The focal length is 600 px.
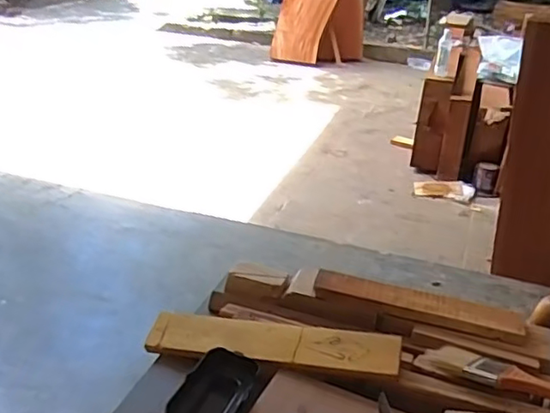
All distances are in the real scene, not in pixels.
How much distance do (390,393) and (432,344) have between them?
92 mm

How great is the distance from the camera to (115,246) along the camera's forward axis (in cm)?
181.7

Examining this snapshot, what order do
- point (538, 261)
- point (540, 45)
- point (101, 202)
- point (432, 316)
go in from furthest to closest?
point (101, 202)
point (538, 261)
point (540, 45)
point (432, 316)

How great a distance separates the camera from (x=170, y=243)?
6.025 ft

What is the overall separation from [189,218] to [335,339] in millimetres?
1387

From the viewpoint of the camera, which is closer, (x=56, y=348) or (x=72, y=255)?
(x=56, y=348)

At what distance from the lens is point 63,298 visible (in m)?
1.614

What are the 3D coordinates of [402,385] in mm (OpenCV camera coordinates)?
(113, 158, 531)

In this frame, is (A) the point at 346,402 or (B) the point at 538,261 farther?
(B) the point at 538,261

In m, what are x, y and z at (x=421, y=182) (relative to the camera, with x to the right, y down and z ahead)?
(0.705, -0.117, 2.892)

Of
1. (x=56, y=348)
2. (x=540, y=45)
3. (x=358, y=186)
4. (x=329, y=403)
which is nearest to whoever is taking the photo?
(x=329, y=403)

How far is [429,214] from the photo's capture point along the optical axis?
2.657 metres

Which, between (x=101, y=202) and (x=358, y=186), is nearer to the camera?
(x=101, y=202)

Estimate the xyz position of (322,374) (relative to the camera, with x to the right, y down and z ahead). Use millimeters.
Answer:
(42, 151, 541)

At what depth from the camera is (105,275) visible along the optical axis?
1697 mm

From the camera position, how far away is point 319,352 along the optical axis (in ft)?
1.802

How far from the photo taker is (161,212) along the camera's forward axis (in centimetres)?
189.1

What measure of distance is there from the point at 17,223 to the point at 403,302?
5.265 feet

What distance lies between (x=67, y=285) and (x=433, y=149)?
1.876 meters

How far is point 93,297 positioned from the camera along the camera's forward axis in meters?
1.623

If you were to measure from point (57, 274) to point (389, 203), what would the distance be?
5.047ft

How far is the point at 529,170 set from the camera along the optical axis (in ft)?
5.541

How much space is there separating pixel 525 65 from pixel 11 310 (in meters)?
1.460
